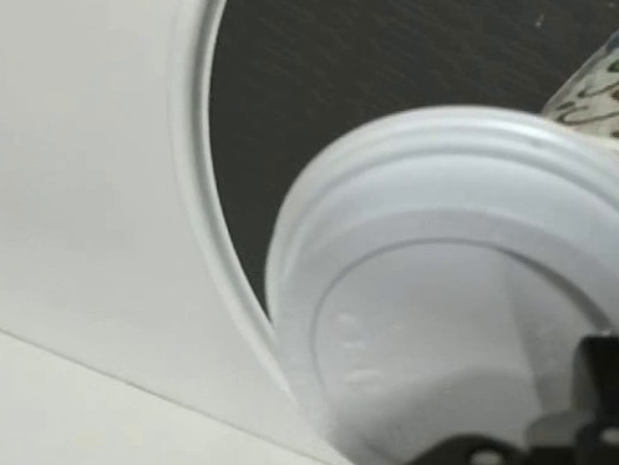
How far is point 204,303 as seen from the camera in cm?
53.0

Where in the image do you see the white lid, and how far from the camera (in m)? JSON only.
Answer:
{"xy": [451, 277], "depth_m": 0.166}

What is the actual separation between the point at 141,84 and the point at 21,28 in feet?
0.223

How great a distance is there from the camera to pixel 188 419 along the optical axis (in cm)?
59.7

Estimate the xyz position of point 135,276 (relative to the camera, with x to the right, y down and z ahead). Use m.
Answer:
(-0.097, 0.026, 0.548)

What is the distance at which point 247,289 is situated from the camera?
1.614 ft

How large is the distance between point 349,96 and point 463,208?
0.773ft

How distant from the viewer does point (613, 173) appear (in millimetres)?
157

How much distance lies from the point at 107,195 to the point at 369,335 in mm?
364

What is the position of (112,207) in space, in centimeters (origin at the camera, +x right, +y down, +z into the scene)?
(-10.4, -1.2, 52.3)

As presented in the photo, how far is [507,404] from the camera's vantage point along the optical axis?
0.564 ft

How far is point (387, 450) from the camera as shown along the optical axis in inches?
7.26

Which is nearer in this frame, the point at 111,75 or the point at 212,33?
the point at 212,33

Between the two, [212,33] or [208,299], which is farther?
[208,299]

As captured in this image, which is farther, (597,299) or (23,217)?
(23,217)

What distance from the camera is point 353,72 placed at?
1.248 ft

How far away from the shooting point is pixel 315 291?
0.176 metres

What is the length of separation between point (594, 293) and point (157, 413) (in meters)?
0.480
